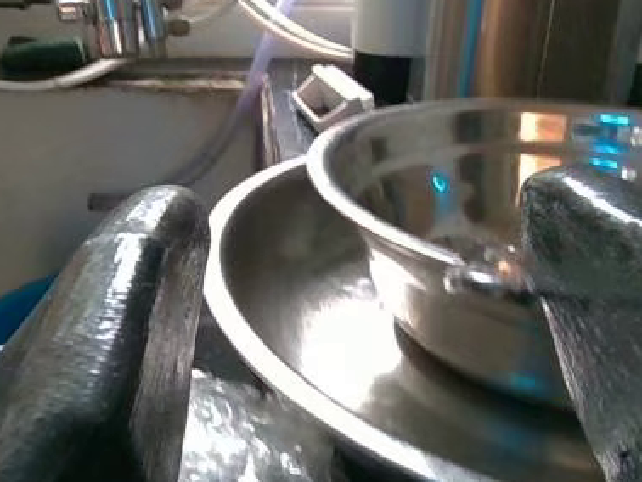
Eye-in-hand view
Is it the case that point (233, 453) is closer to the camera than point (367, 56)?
Yep.
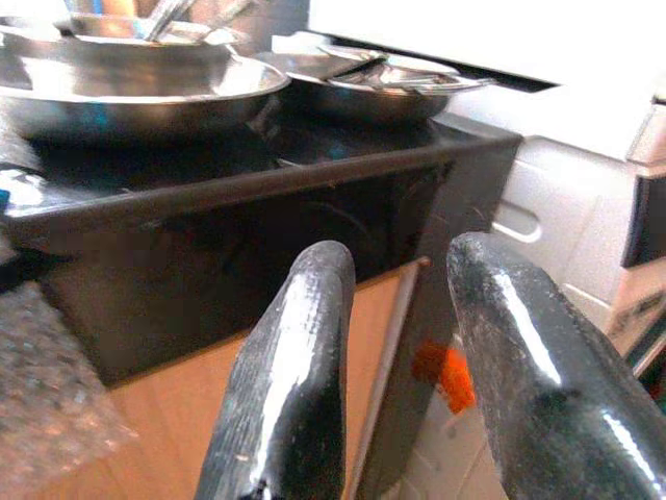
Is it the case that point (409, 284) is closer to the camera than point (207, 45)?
Nope.
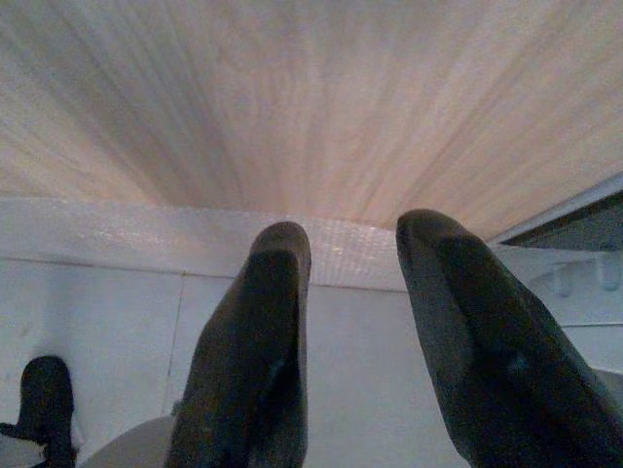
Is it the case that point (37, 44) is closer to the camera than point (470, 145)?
Yep.
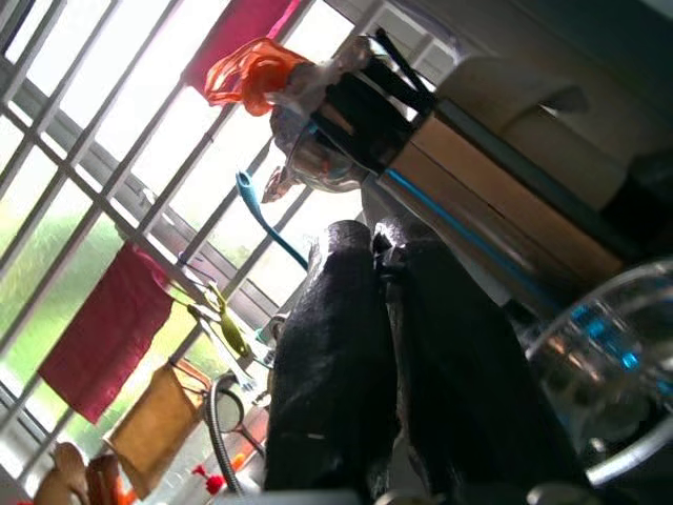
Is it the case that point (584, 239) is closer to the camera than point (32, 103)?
Yep.
